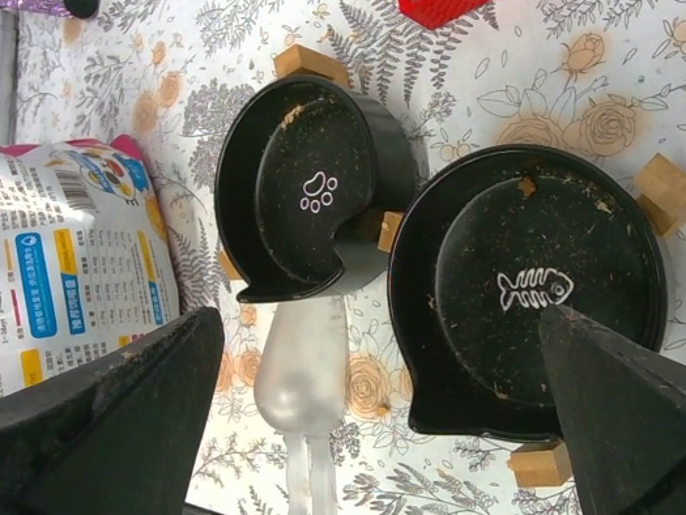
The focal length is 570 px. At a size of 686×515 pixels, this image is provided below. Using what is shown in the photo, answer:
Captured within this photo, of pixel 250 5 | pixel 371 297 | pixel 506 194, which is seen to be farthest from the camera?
pixel 250 5

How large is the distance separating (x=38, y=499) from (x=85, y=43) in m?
0.62

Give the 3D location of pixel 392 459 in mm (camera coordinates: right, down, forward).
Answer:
(31, 123, 345)

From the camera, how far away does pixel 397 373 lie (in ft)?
1.12

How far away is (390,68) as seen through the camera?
34.5 centimetres

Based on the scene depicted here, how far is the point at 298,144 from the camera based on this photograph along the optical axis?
0.36 m

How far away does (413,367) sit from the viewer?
269 millimetres

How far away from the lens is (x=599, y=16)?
0.26 m

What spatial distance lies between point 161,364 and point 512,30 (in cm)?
26.1

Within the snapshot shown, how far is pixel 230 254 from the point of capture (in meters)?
0.36

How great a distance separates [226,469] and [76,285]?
0.18m

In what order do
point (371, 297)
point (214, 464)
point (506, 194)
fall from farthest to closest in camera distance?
point (214, 464), point (371, 297), point (506, 194)

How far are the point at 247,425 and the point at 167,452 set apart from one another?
32.9cm

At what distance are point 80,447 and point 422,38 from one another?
0.992 feet

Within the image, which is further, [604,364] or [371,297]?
[371,297]

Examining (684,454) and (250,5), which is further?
(250,5)

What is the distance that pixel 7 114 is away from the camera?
0.69m

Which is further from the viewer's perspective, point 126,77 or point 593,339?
point 126,77

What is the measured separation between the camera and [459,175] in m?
0.26

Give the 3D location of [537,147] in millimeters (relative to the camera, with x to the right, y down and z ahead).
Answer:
(82, -47, 232)

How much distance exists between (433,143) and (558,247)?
10.6cm

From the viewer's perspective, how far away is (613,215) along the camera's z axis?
0.24 m

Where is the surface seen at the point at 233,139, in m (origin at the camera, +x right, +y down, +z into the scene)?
(-0.068, -0.075, 0.360)
